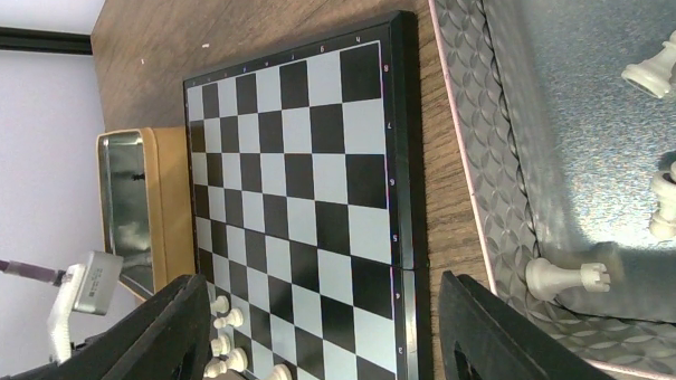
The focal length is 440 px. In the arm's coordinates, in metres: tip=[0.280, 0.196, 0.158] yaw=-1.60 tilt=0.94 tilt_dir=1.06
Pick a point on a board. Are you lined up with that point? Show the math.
Board: at (296, 167)
Where the gripper would land if lowered vertically: (578, 214)
Gap right in the picture ~ -0.177 m
Gap up in the picture ~ 0.006 m
Picture right, in the arm's axes = (cos(yaw), sin(yaw)) = (cos(-1.60), sin(-1.60)) = (-0.029, -1.000)
Picture up, in the arm's axes = (-sin(yaw), cos(yaw)) = (1.000, -0.029)
Move = gap right * picture right + gap up * picture up = -0.177 * (-0.029, -1.000) + 0.006 * (1.000, -0.029) = (0.011, 0.177) m
New position = tip + move = (0.280, 0.196) + (0.011, 0.177) = (0.291, 0.373) m
Distance to move = sqrt(0.011**2 + 0.177**2) = 0.177 m
Lined up (within 0.02 m)? 0.177 >= 0.02, so no
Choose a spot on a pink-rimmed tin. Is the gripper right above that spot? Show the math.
Pink-rimmed tin: at (460, 100)
Where the gripper would land if lowered vertically: (578, 214)
Gap right in the picture ~ -0.031 m
Gap up in the picture ~ 0.048 m
Picture right, in the arm's axes = (cos(yaw), sin(yaw)) = (cos(-1.60), sin(-1.60)) = (-0.029, -1.000)
Picture up, in the arm's axes = (-sin(yaw), cos(yaw)) = (1.000, -0.029)
Move = gap right * picture right + gap up * picture up = -0.031 * (-0.029, -1.000) + 0.048 * (1.000, -0.029) = (0.049, 0.030) m
New position = tip + move = (0.280, 0.196) + (0.049, 0.030) = (0.329, 0.226) m
Distance to move = sqrt(0.049**2 + 0.030**2) = 0.057 m
Lined up (within 0.02 m)? 0.057 >= 0.02, so no
